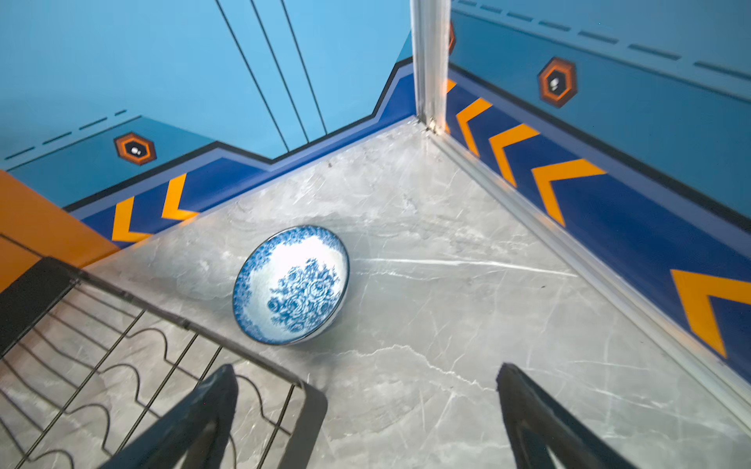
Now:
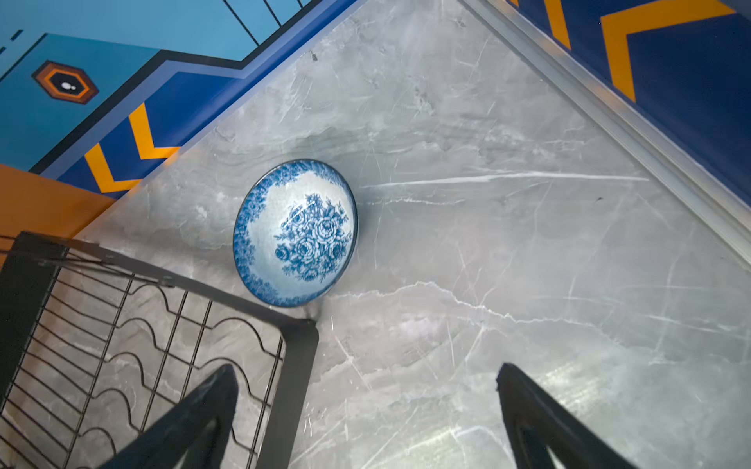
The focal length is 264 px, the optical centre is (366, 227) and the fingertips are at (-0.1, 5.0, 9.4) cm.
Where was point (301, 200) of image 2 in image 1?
[300, 261]
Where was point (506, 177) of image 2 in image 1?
[471, 263]
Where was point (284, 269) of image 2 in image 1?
[273, 319]
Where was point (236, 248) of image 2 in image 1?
[236, 289]
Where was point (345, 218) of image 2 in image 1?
[337, 280]
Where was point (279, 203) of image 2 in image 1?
[281, 260]
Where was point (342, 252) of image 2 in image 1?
[329, 309]
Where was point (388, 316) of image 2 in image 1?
[364, 377]
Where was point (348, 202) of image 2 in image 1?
[342, 266]
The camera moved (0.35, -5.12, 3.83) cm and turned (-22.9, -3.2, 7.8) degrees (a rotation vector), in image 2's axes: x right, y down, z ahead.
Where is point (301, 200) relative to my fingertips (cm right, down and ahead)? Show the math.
Match in image 1: (300, 261)
Lens distortion: small, but non-square pixels can throw off triangulation
Depth ~ 26.9 cm
Right of the camera ~ -6.6 cm
Down from the camera ~ -2.6 cm
Offset = (right, down, depth) - fingertips = (-6.6, -2.6, 26.9) - (-0.1, 5.0, 9.4) = (-6.5, -7.6, 17.5) cm
Would closing now pinch that exact spot? no
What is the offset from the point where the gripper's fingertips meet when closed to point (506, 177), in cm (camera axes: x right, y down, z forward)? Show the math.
Match in image 1: (471, 263)
Lens distortion: small, but non-square pixels can throw off triangulation
Depth ~ 23.2 cm
Right of the camera ~ 12.4 cm
Down from the camera ~ -4.1 cm
Offset = (right, down, depth) - fingertips = (12.4, -4.1, 23.2) - (-0.1, 5.0, 9.4) = (12.5, -9.1, 13.8) cm
Would closing now pinch that exact spot? no
